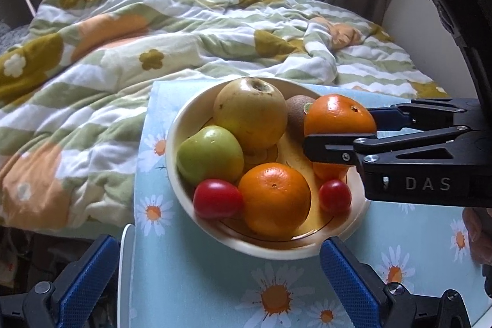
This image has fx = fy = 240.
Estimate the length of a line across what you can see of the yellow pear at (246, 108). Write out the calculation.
Real size ≈ 7.0 cm
Edges: (224, 86), (279, 139)
Size in pixels = √((279 − 224)² + (139 − 86)²) = 76 px
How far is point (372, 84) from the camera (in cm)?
59.6
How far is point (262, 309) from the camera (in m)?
0.17
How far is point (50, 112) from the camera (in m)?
0.49
